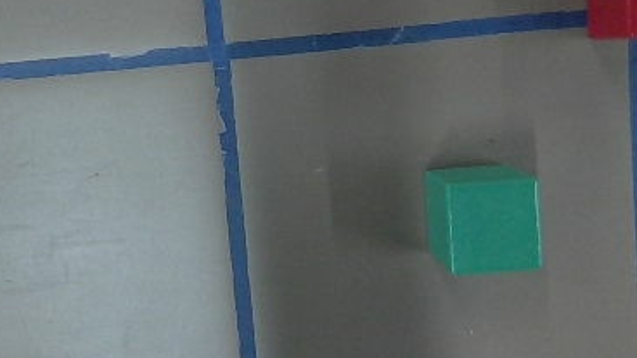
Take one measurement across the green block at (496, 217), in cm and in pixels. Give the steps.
True size: about 6.0 cm
Opposite edges: (428, 222), (538, 215)
Size in pixels = sqrt((538 - 428)^2 + (222 - 215)^2) = 110 px
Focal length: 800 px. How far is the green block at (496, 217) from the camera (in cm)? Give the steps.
Distance from the camera = focal length * true size / size in pixels = 800 * 6.0 / 110 = 43.6 cm
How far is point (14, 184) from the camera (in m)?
0.470
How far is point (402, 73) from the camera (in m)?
0.463
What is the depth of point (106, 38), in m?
0.462
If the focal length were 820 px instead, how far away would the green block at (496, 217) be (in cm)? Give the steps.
Distance from the camera = focal length * true size / size in pixels = 820 * 6.0 / 110 = 44.7 cm
